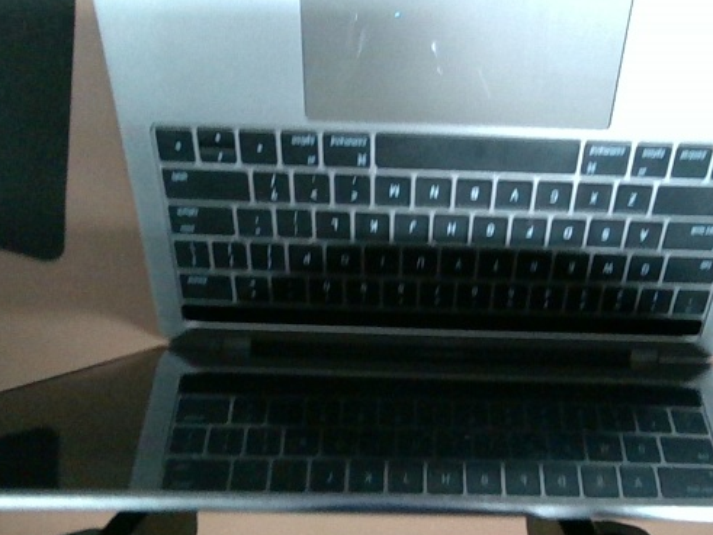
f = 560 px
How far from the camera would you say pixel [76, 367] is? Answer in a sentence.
From where the picture was taken, pixel [76, 367] is about 33.5cm away.
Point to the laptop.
[468, 223]
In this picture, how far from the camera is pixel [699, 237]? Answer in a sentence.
The camera depth at pixel [699, 237] is 25.9cm.
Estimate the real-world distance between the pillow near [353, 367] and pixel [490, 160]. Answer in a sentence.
This photo doesn't show any pillow.
